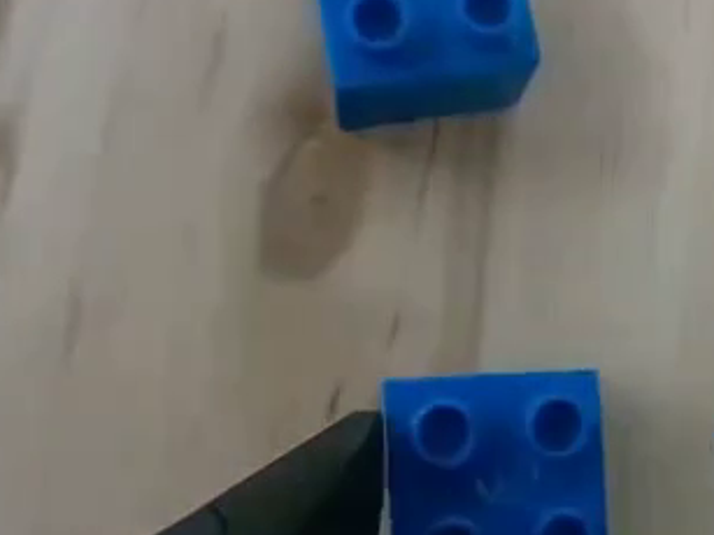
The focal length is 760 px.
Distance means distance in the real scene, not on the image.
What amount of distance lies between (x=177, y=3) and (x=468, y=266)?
0.215 ft

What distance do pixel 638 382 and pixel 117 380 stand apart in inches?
3.43

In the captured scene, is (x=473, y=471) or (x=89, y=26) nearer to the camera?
(x=473, y=471)

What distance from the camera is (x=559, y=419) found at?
0.104 metres

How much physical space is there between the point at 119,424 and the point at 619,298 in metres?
0.086

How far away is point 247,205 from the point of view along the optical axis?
0.431 feet

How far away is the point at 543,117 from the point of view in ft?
0.437

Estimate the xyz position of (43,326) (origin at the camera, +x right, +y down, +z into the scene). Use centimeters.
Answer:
(-4.8, 1.0, 12.9)

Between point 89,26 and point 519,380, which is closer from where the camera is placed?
point 519,380

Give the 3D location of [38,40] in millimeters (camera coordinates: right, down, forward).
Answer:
(-50, -36, 135)

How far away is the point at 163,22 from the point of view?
13.6cm

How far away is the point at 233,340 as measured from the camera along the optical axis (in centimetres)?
12.8

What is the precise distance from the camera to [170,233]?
0.131m

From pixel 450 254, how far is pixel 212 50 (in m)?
0.052

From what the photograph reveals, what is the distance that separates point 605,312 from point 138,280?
0.258ft

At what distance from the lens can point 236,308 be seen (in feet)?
0.423

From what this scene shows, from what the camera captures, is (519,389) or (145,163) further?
(145,163)

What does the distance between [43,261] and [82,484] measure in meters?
0.036

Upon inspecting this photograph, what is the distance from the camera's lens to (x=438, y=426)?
10.4 cm

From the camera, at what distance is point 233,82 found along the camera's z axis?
0.134 meters

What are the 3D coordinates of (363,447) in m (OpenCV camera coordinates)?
(0.001, 0.022, 0.092)
